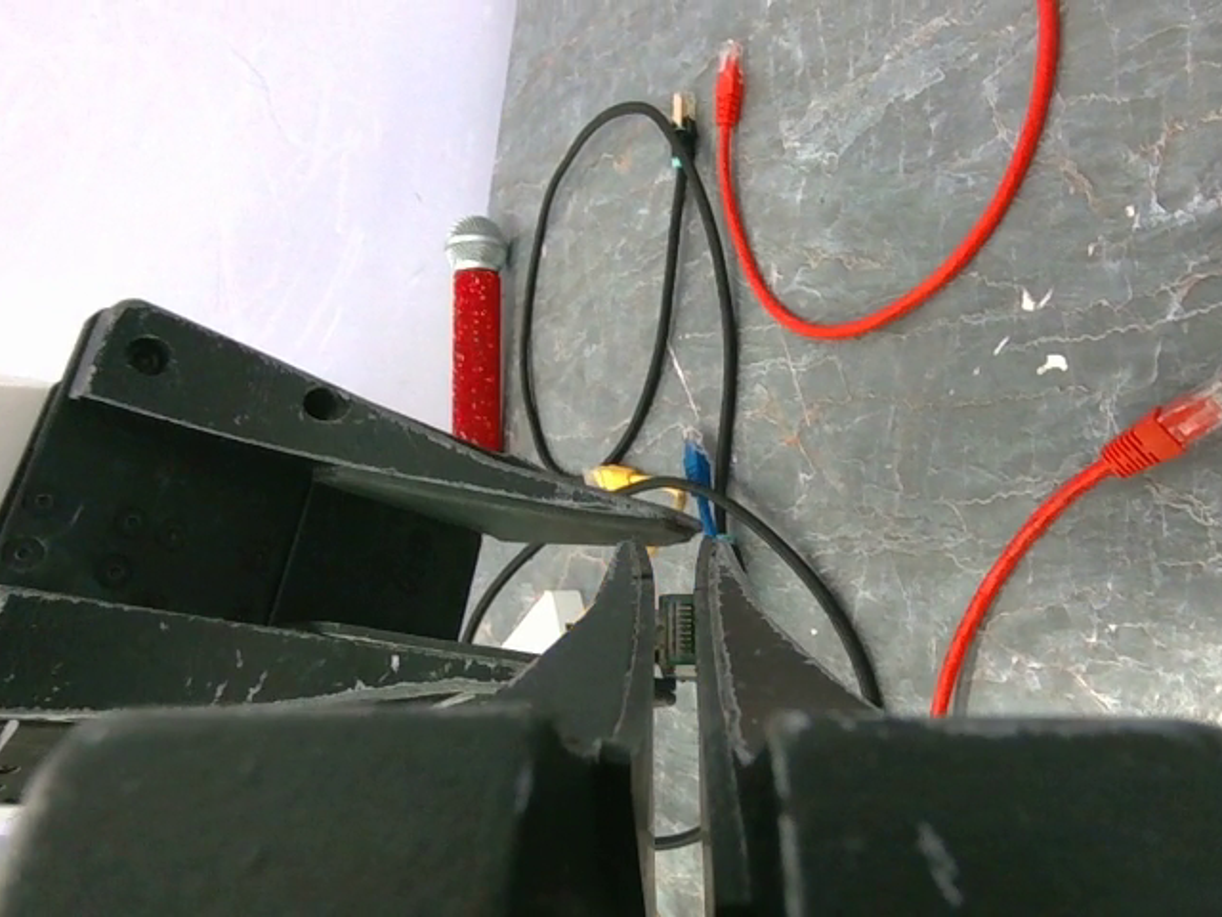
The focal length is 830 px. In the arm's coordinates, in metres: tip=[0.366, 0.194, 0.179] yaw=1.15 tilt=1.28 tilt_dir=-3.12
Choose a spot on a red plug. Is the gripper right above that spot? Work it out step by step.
Red plug: pixel (730, 75)
Where the gripper would land: (1155, 570)
Offset right in the image ≈ -0.185 m
Offset up in the image ≈ 0.260 m
Image right, in the arm's axes = (cos(yaw), sin(yaw)) = (cos(1.15), sin(1.15)) = (0.408, 0.913)
Image up, in the arm's axes = (-sin(yaw), cos(yaw)) = (-0.913, 0.408)
Move = offset right × image right + offset up × image up = -0.185 × (0.408, 0.913) + 0.260 × (-0.913, 0.408) = (-0.313, -0.063) m
Target = tip + move = (0.366, 0.194) + (-0.313, -0.063) = (0.053, 0.131) m
Length of the move = √((-0.313)² + (-0.063)²) = 0.319 m
Lined up (within 0.02 m)? 0.319 ≥ 0.02, so no
